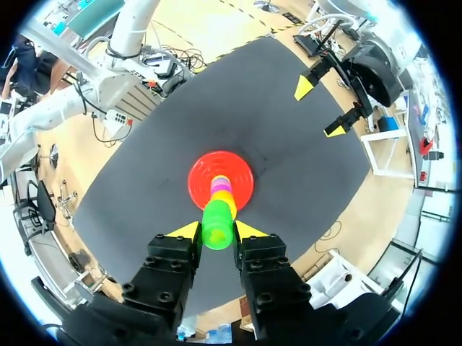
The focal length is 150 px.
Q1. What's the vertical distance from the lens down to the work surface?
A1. 15.9in

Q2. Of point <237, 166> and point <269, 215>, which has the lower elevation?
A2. Point <269, 215>

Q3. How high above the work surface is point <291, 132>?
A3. 0.0in

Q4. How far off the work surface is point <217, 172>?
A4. 0.9in

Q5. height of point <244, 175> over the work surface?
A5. 0.9in

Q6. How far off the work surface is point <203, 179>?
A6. 0.8in

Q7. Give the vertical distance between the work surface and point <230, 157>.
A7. 0.9in

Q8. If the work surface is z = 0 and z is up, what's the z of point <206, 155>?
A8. 0.8in

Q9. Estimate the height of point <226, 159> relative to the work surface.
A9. 0.9in

